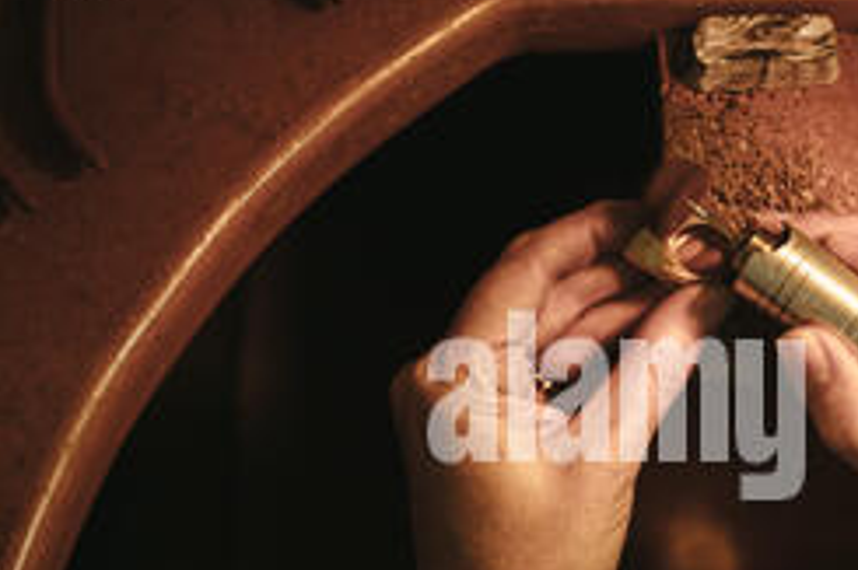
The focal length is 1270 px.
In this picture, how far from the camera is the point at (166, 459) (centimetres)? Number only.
61.5
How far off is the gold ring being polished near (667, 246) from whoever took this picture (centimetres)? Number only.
37.5
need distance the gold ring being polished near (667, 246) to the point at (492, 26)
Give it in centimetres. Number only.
9.9
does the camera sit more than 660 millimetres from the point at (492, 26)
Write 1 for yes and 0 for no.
0
